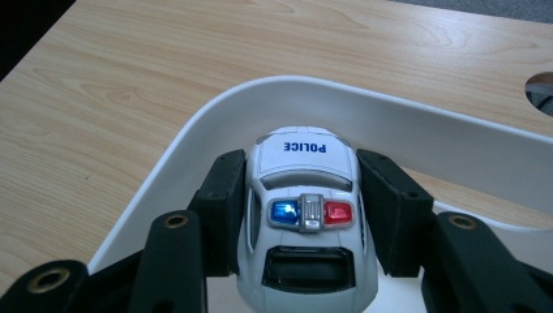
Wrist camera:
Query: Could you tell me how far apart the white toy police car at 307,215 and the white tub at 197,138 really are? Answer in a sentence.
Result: The real-world distance between the white toy police car at 307,215 and the white tub at 197,138 is approximately 45 mm.
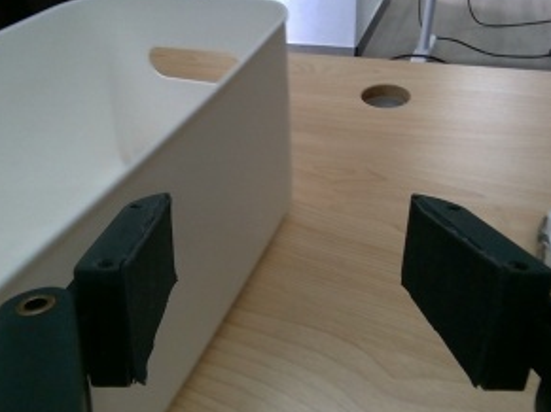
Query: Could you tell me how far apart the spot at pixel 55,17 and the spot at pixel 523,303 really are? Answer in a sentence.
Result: The real-world distance between the spot at pixel 55,17 and the spot at pixel 523,303 is approximately 321 mm.
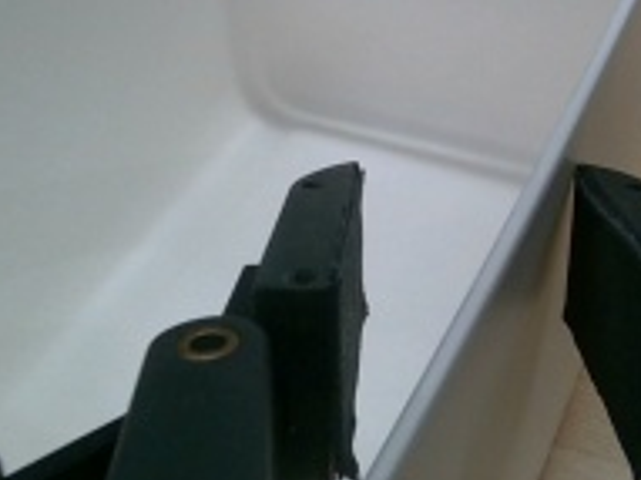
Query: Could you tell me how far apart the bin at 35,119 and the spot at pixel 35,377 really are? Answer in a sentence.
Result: The real-world distance between the bin at 35,119 and the spot at pixel 35,377 is approximately 83 mm.
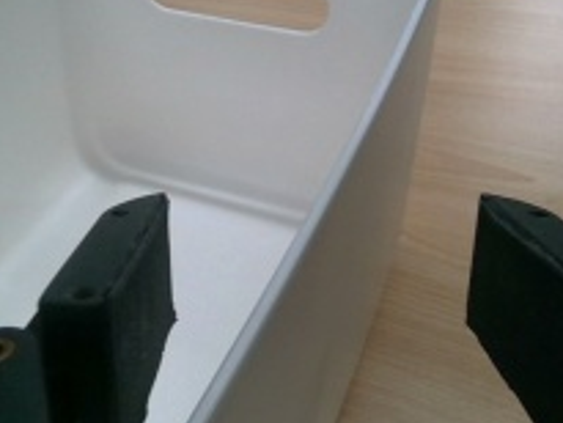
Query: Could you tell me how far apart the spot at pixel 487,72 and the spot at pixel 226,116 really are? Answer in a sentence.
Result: The real-world distance between the spot at pixel 487,72 and the spot at pixel 226,116 is approximately 176 mm.
